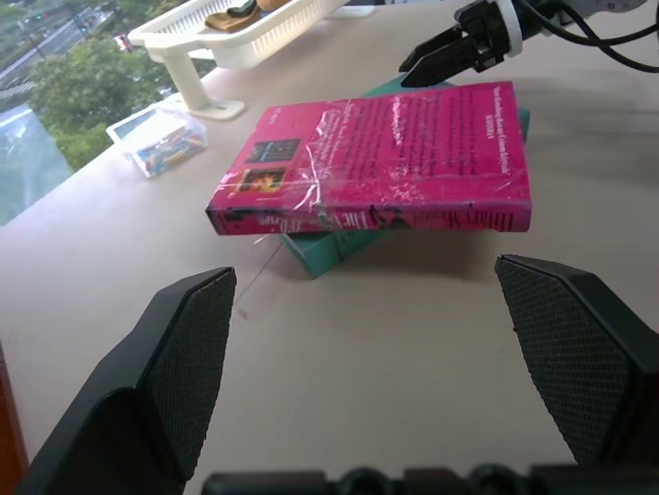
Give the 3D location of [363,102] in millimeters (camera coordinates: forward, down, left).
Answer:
(352, -126, -29)

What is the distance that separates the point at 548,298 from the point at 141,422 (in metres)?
0.077

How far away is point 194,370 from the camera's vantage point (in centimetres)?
7.5

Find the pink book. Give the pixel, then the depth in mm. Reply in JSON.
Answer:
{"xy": [381, 155], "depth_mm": 296}

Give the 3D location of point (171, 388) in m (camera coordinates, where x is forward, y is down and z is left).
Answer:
(0.066, 0.023, 0.026)

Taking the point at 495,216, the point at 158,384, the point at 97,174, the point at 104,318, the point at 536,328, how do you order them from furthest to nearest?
the point at 97,174, the point at 104,318, the point at 495,216, the point at 536,328, the point at 158,384

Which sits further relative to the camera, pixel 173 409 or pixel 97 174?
pixel 97 174

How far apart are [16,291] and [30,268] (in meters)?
0.029

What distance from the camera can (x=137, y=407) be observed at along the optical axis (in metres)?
0.060

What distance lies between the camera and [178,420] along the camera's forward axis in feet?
0.223

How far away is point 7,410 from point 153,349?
1.061 ft

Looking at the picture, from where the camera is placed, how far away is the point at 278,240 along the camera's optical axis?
352 millimetres

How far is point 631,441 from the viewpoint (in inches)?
2.49

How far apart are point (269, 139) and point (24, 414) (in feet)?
0.909

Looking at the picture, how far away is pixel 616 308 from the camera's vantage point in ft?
0.226

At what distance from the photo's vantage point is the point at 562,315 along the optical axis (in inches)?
3.02

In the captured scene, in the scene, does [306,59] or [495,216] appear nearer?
[495,216]

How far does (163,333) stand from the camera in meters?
0.067
